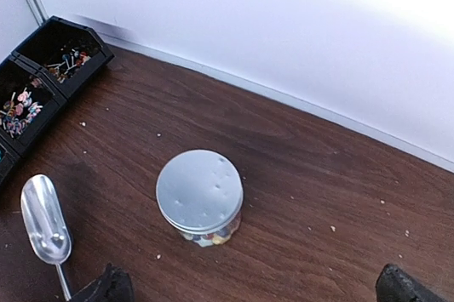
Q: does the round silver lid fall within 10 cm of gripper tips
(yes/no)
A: No
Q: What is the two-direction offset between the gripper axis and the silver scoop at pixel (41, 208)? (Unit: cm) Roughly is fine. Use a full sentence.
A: Shift 27 cm to the left and 12 cm down.
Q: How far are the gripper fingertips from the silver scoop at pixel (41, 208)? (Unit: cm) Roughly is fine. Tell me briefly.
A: Distance from the fingertips to the silver scoop: 34 cm.
